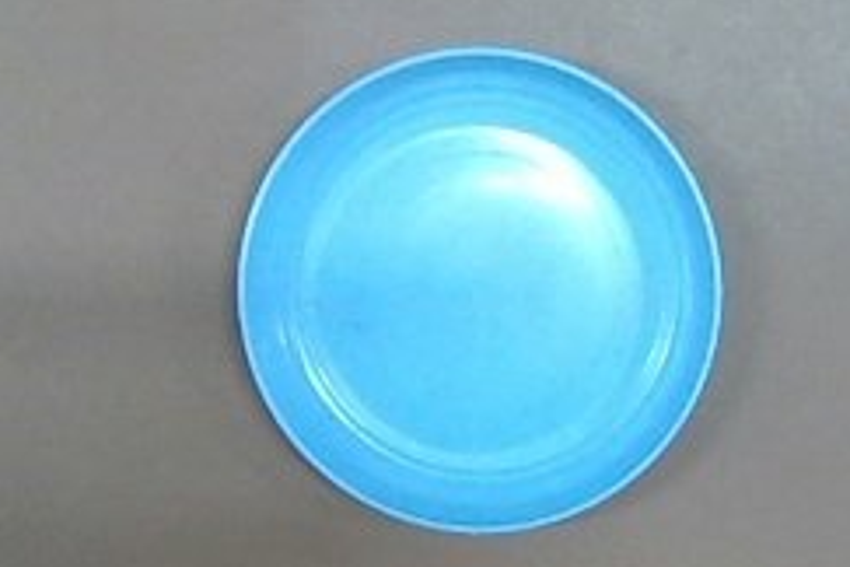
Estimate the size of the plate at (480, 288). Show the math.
True span ≈ 19.6 cm
Opposite edges: (479, 50), (479, 530)
Span in the image = 530 - 50 = 480 px
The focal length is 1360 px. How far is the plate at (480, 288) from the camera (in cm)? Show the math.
Depth = focal length · true span / span in the image = 1360 · 19.6 / 480 = 55.5 cm
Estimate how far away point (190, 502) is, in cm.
60.0
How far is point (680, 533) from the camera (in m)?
0.60
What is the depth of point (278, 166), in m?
0.54
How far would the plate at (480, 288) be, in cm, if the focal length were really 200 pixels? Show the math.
Depth = focal length · true span / span in the image = 200 · 19.6 / 480 = 8.2 cm
